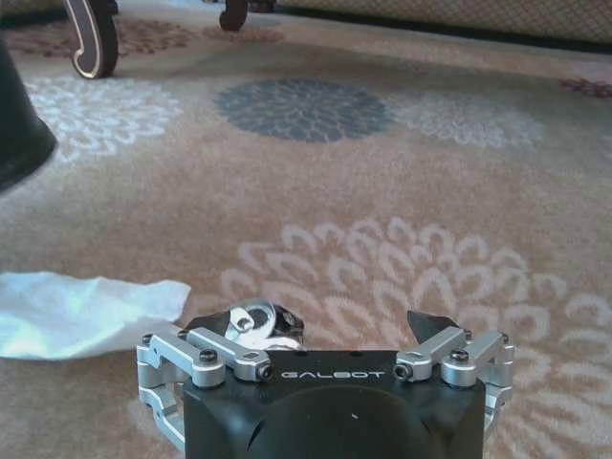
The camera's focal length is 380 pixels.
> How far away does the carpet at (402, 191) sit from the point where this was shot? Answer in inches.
21.2in or so.
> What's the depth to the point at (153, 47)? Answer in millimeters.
The camera is 1111mm from the point at (153, 47).
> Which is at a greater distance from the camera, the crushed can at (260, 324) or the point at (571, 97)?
The point at (571, 97).
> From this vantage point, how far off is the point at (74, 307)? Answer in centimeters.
Depth: 33.4cm.
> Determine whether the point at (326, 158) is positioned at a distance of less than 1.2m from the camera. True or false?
True
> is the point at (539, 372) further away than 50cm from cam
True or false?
False
